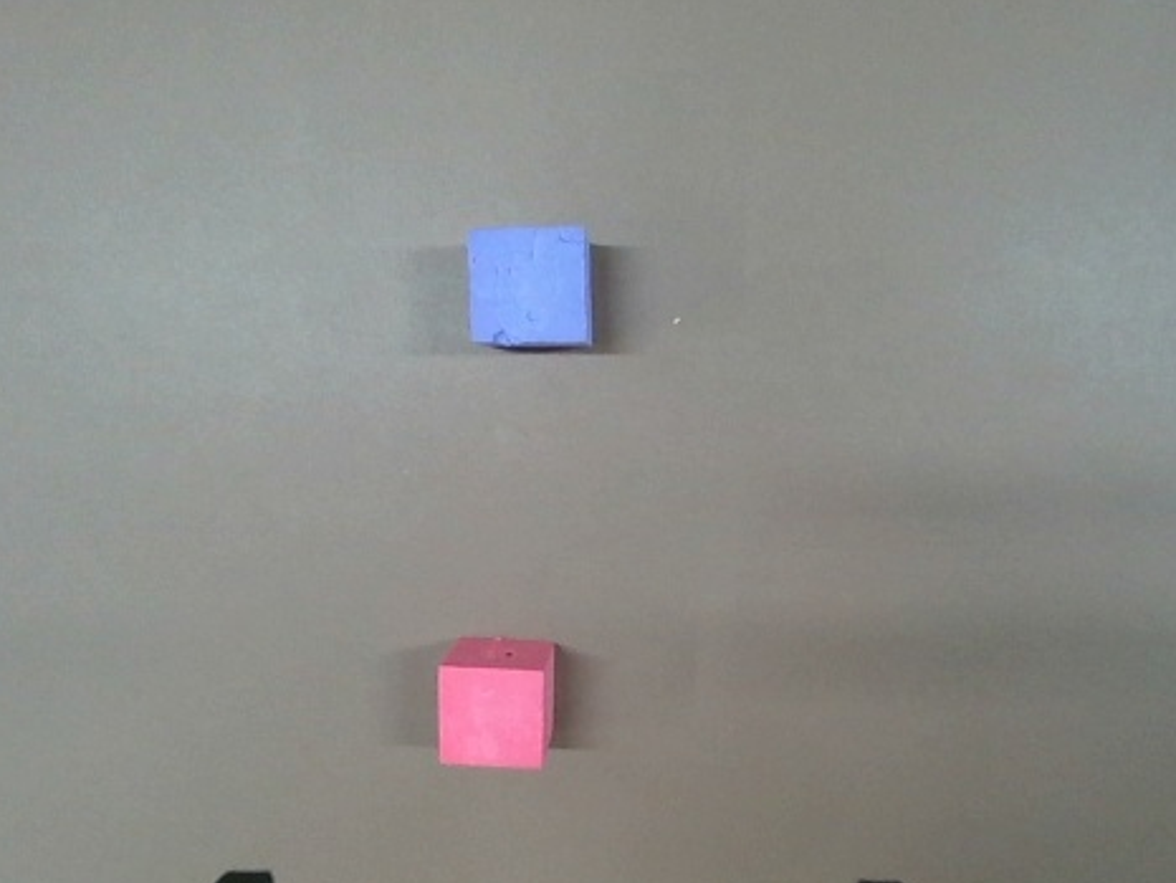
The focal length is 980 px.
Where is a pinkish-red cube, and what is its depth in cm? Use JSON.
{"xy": [496, 702], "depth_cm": 55.4}
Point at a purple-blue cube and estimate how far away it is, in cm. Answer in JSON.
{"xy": [532, 289], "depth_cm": 51.2}
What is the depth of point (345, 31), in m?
0.542
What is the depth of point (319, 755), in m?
0.623
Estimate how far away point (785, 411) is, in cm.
57.7
